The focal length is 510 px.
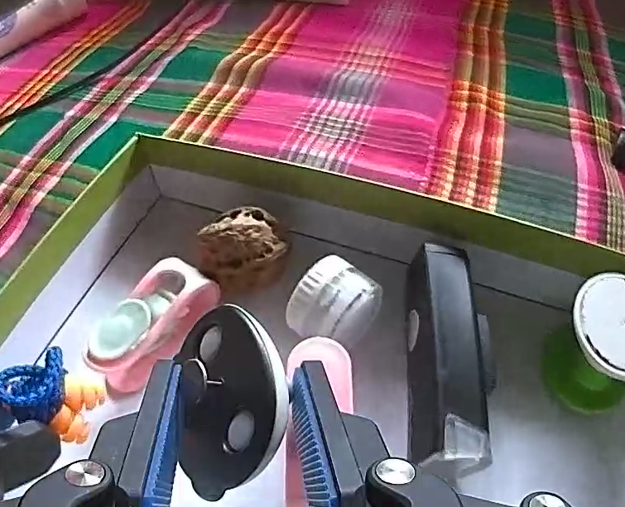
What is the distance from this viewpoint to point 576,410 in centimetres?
14.3

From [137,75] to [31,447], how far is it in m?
0.24

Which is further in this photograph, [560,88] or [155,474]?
[560,88]

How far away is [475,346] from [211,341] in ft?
0.23

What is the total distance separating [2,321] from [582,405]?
19.0cm

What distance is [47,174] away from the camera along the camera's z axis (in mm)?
229

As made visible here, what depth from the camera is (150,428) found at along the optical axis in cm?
8.9

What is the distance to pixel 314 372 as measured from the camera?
11.1cm

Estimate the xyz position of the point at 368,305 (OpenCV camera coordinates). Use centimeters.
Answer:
(1.7, 1.5, 15.0)

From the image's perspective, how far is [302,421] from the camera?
10.3cm

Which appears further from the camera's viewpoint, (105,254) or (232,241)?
(105,254)

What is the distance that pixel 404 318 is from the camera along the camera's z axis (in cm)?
16.9

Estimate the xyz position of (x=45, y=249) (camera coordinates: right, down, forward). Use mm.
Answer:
(-90, -1, 155)

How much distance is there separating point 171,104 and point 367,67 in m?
0.11

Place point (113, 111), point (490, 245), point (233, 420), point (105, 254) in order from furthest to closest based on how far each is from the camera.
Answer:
point (113, 111) > point (105, 254) > point (490, 245) > point (233, 420)

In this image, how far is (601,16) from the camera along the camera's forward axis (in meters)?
0.32

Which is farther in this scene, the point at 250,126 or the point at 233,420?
the point at 250,126

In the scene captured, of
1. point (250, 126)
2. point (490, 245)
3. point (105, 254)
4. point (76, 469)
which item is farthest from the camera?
point (250, 126)

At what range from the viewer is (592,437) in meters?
0.14

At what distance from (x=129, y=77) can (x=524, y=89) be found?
0.23m

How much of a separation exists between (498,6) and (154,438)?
0.36 metres

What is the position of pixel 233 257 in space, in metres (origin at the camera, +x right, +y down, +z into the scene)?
(-0.026, 0.001, 0.163)

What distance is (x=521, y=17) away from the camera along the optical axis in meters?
0.31
